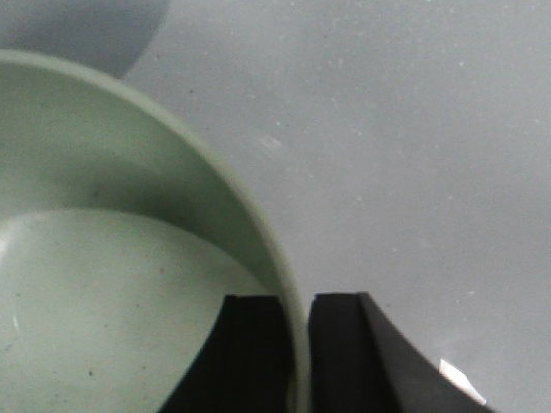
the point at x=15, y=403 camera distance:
15.2 centimeters
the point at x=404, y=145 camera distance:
15.0 centimeters
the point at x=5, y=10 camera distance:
16.9 centimeters
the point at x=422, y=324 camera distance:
15.2 centimeters
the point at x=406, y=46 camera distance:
14.8 centimeters
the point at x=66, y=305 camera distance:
15.6 centimeters
